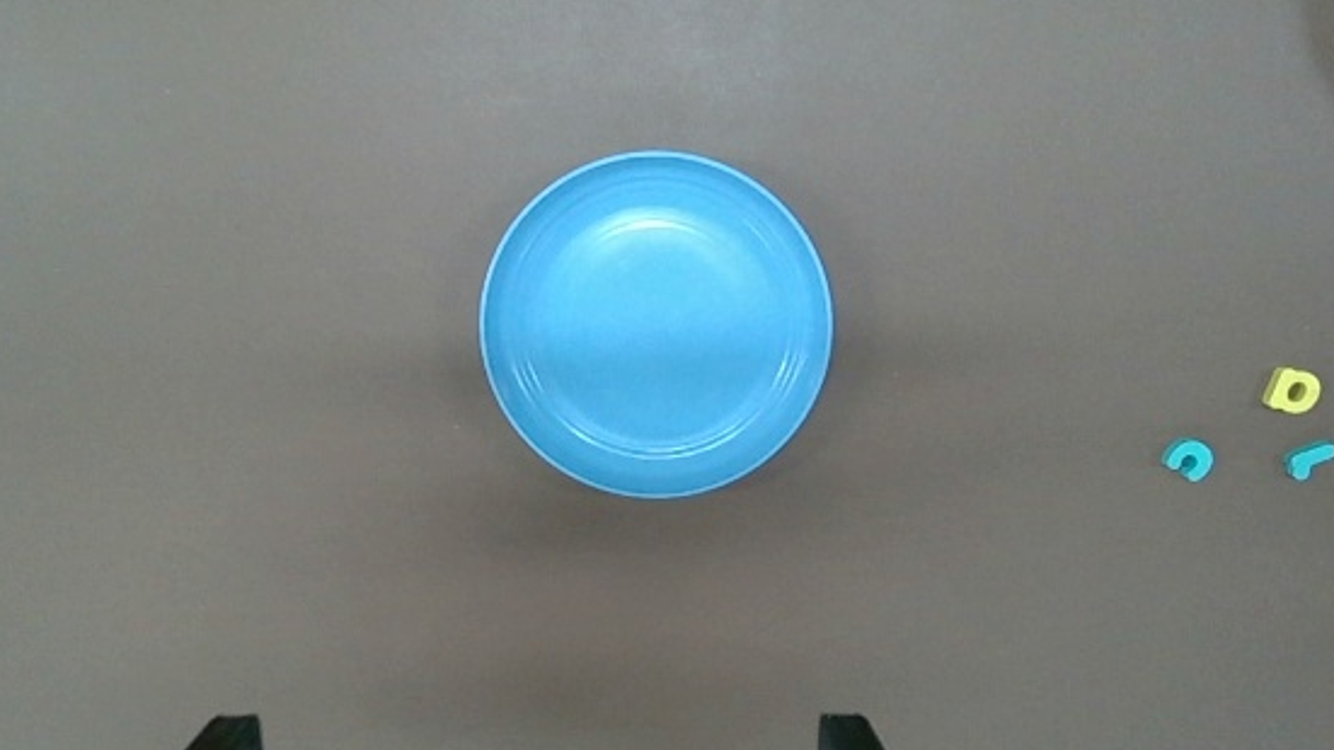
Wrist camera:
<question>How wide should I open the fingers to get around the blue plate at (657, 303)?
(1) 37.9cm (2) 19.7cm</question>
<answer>(2) 19.7cm</answer>
